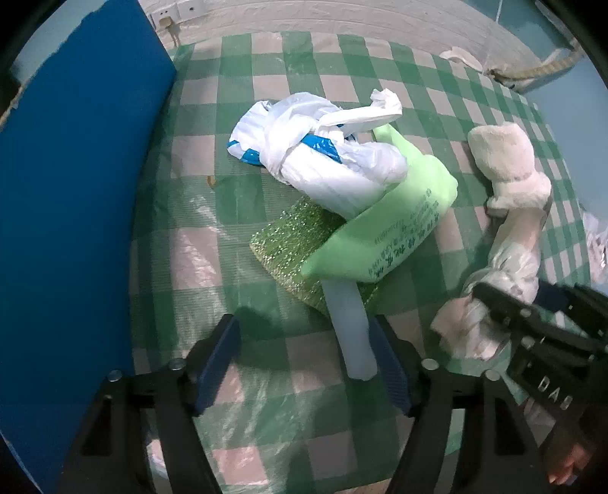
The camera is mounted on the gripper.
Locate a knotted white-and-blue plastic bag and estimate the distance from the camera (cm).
(323, 160), 11 cm

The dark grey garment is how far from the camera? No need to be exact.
This photo doesn't show any dark grey garment.

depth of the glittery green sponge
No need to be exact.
That's 13 cm.

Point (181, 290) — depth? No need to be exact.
Its depth is about 12 cm.

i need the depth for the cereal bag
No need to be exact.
This photo doesn't show any cereal bag.

